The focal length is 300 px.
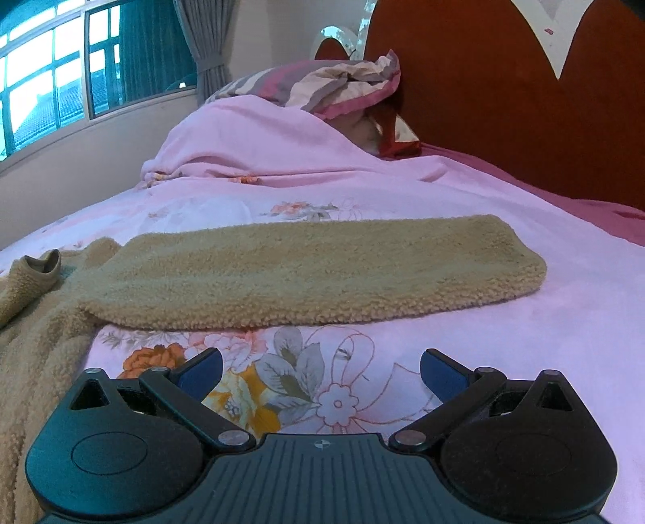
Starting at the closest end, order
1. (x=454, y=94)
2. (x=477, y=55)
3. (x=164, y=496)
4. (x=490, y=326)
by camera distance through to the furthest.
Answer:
(x=164, y=496), (x=490, y=326), (x=477, y=55), (x=454, y=94)

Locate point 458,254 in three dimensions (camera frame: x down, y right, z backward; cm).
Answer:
(-2.6, 12.5, -26.0)

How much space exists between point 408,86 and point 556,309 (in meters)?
0.73

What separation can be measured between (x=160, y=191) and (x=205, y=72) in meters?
1.25

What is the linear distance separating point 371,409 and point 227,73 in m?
1.87

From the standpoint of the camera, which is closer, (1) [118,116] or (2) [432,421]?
(2) [432,421]

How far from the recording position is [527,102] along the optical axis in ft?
1.35

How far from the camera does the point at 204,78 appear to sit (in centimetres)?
132.6

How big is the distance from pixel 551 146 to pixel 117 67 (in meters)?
2.11

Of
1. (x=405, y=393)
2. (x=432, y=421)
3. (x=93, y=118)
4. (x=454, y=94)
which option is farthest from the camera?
(x=93, y=118)

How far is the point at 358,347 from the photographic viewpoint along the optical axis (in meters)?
0.19

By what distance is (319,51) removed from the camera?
0.95 m

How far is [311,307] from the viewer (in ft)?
0.71

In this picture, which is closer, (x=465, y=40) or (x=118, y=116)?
(x=465, y=40)

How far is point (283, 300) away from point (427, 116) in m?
0.70

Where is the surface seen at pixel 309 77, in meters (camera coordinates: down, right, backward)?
(-0.479, -0.032, -0.587)

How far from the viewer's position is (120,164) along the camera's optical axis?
4.499 ft

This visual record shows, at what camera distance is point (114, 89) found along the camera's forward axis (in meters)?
1.21

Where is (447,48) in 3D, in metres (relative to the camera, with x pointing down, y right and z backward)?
(-0.546, 0.288, -0.502)

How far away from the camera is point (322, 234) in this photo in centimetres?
31.7

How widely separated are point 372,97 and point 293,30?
101.2 cm

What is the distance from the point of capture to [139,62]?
3.948 ft

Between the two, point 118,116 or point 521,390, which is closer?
point 521,390
